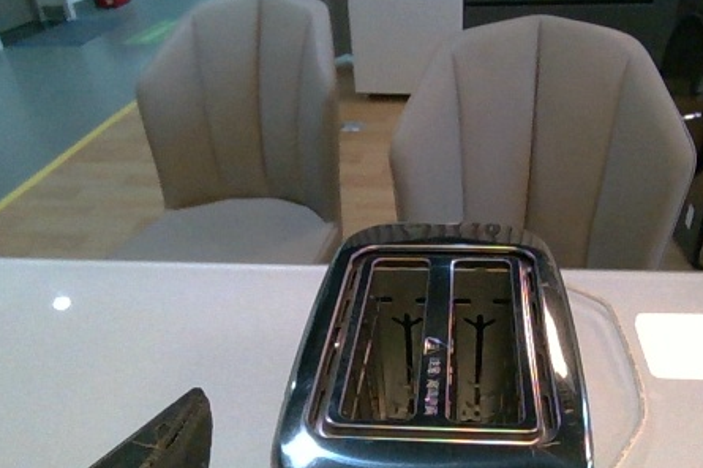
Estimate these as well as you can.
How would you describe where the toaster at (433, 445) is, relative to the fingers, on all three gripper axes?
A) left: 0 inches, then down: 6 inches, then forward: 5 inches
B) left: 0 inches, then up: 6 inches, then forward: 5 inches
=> A) left: 0 inches, then down: 6 inches, then forward: 5 inches
